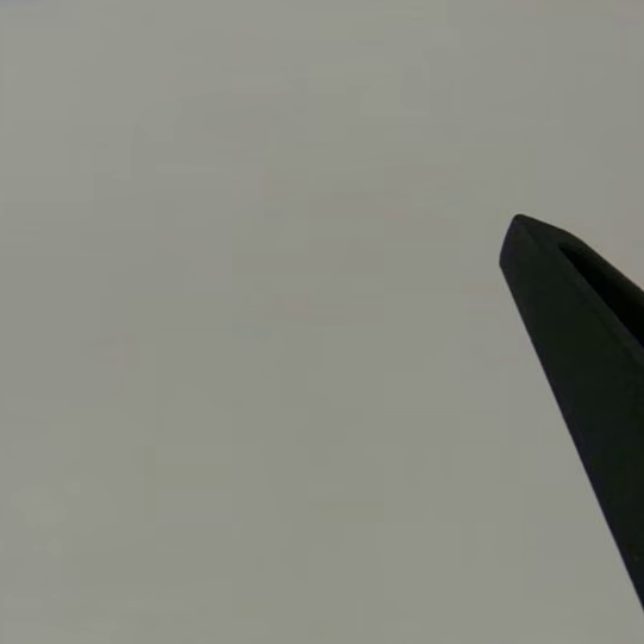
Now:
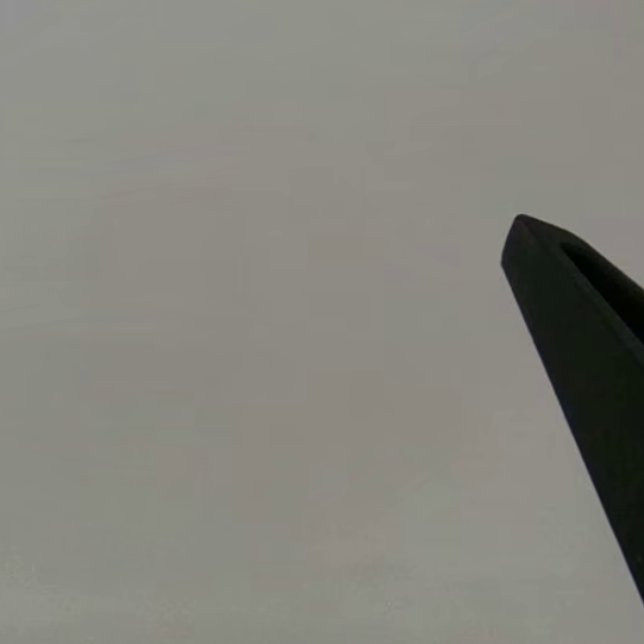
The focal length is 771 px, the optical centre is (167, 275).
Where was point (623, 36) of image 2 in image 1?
out of view
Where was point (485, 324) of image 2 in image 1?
[526, 545]
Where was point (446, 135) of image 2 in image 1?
[472, 277]
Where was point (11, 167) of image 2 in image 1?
[41, 386]
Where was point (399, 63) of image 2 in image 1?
[415, 176]
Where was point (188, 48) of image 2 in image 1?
[198, 187]
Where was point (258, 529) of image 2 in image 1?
out of view
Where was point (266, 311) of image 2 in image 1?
[307, 554]
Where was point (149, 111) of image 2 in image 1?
[167, 286]
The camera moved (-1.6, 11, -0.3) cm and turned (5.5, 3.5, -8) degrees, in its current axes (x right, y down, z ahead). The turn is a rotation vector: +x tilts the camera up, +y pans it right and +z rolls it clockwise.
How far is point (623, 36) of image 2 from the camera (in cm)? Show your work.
In image 1: out of view, so can't triangulate
Estimated depth ≈ 41.5 cm
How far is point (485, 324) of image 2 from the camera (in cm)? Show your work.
In image 1: (526, 545)
Lens distortion: small
Corrected for the turn = (526, 545) rotated by (-5.5, -3.5, 8) degrees = (438, 669)
Parallax in y = 669 - 324 = 345 px
Pixels from centre = 669 - 275 = 394 px
Depth = (focal length · move down - pixels from centre · move ahead) / parallax = (771 · 11 - 394 · (-0.3)) / 345 = (8481 - (-118.2)) / 345 = 8599.2 / 345 = 24.9 cm
